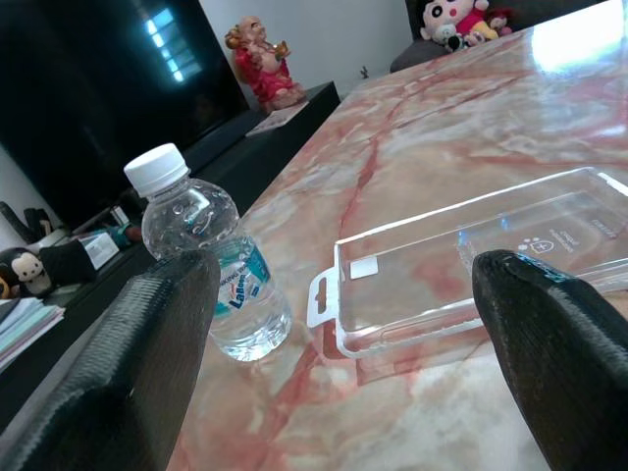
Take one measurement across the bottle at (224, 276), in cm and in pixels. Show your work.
Physical span ≈ 13.1 cm
Opposite edges: (143, 154), (272, 349)
Span in pixels = √((272 - 143)² + (349 - 154)²) = 234 px
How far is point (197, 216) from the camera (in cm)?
19.8
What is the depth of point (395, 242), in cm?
27.2
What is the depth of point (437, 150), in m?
0.38
